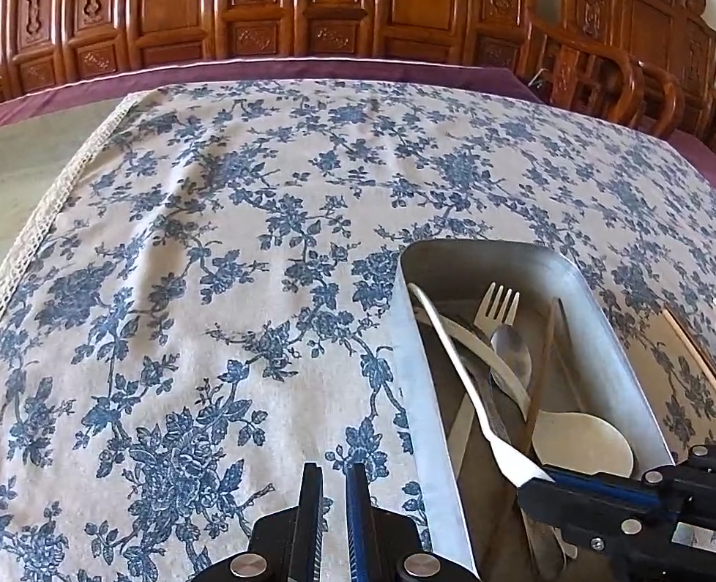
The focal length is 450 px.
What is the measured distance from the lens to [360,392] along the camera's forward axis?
0.821 feet

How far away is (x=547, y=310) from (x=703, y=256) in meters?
0.316

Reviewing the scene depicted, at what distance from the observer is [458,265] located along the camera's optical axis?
282mm

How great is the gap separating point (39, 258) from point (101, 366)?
0.508 feet

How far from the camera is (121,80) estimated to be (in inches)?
40.22

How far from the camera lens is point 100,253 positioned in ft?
1.056

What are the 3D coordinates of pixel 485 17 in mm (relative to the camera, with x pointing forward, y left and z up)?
(1132, -382, 834)

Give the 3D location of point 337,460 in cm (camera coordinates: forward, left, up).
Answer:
(21.9, 1.0, -8.6)

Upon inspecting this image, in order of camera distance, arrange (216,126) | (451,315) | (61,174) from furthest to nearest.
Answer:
(216,126) > (61,174) > (451,315)

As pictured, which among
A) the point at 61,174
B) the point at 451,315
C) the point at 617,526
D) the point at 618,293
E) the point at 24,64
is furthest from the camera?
the point at 24,64

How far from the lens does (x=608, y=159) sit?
566 millimetres

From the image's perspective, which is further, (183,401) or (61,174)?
(61,174)

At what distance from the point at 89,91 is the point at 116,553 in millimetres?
1219

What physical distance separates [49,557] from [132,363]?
12.7cm

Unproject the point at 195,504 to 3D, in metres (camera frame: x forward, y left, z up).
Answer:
(0.192, 0.080, -0.103)

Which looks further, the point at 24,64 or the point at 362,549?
the point at 24,64

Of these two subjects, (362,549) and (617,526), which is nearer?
(362,549)

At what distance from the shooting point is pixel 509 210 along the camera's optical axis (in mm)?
409

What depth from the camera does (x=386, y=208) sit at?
0.387m

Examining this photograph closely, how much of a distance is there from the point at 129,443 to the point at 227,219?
20.6 centimetres

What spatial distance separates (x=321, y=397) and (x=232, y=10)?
1245mm

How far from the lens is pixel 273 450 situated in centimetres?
21.9

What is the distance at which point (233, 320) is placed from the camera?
0.925 feet
